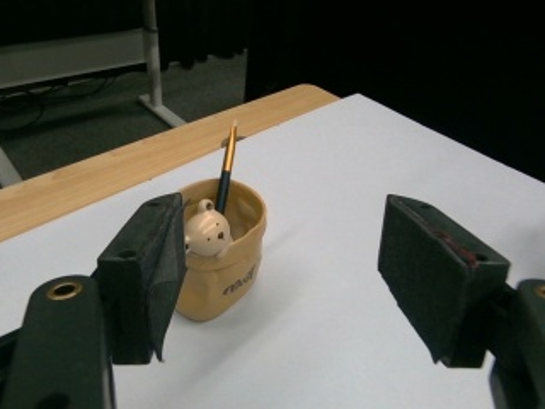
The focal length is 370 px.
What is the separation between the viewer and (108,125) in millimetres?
1651

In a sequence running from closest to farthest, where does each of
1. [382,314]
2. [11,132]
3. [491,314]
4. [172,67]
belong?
[491,314]
[382,314]
[11,132]
[172,67]

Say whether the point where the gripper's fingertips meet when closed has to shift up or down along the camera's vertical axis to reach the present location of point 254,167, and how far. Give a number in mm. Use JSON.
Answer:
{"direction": "up", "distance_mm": 50}

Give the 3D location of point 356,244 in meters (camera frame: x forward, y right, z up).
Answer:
(0.365, 0.081, -0.039)

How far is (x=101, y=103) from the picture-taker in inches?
70.29

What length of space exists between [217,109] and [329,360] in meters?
1.740

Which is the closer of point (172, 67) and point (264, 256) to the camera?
point (264, 256)

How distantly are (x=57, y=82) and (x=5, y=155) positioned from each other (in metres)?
0.556

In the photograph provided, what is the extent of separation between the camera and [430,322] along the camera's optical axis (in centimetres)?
8.3

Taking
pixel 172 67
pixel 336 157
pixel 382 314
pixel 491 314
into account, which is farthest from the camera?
pixel 172 67

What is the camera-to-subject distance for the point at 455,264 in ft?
0.243

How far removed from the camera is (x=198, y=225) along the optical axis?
21.5 cm

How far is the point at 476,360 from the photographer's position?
3.02 inches

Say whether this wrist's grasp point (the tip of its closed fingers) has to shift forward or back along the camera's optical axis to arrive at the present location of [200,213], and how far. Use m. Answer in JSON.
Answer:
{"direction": "forward", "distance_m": 0.107}

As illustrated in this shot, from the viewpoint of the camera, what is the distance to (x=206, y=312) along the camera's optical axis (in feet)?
0.878

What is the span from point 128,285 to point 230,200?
22.3 centimetres

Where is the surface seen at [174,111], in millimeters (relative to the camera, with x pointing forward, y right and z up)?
(1807, -489, 461)

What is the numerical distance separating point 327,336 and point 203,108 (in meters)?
1.732

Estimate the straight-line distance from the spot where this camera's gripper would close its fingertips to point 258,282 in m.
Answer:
0.209

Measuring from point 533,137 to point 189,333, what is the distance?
75.7cm

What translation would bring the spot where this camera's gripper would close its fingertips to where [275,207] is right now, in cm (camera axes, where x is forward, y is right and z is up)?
(27.4, 0.0, 0.5)

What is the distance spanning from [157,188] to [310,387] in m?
0.241

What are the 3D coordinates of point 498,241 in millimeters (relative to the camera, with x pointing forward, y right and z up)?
(397, 233, -38)

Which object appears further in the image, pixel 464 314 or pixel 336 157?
pixel 336 157

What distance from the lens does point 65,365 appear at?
1.93 inches

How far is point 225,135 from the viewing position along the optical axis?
20.16 inches

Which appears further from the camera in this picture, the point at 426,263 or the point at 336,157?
the point at 336,157
